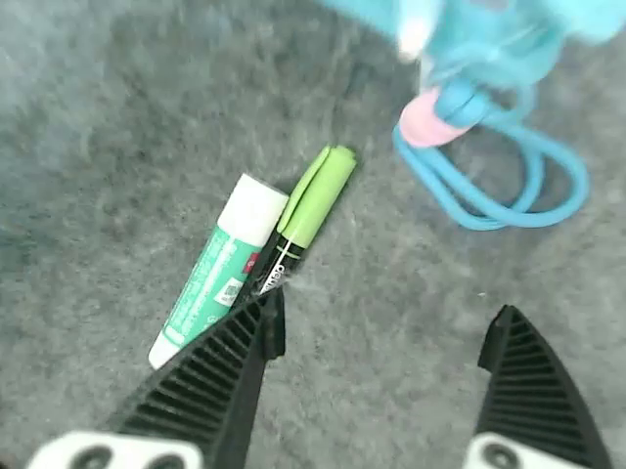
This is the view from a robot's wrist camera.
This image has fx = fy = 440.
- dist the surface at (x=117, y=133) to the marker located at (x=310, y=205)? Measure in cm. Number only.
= 8.2
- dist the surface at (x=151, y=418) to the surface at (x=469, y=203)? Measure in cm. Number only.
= 14.4
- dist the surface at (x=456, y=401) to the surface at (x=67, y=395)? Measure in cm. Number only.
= 16.6
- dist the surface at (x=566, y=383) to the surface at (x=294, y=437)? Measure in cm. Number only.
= 13.0
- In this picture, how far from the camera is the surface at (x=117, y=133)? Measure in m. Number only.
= 0.176
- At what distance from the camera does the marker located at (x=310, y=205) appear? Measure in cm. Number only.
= 17.2
